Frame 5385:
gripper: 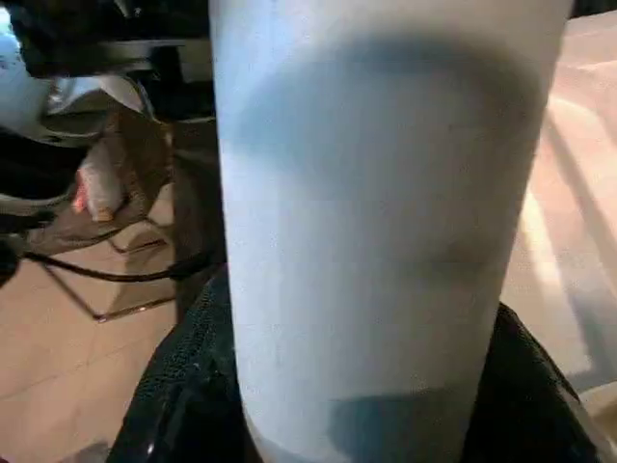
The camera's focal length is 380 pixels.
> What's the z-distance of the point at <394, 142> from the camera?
44 mm
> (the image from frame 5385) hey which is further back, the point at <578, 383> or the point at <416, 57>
the point at <578, 383>
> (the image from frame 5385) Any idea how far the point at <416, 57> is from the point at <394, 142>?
9 mm
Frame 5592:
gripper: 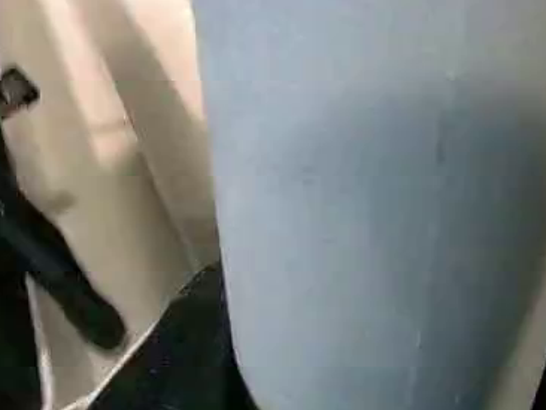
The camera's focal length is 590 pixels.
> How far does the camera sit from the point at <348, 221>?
54 mm
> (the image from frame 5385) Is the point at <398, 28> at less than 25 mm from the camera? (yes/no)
no
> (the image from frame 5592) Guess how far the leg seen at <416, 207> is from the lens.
52 mm
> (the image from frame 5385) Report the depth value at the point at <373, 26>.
40 mm
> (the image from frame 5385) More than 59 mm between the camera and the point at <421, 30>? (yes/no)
no
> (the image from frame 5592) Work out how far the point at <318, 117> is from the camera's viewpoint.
52 mm
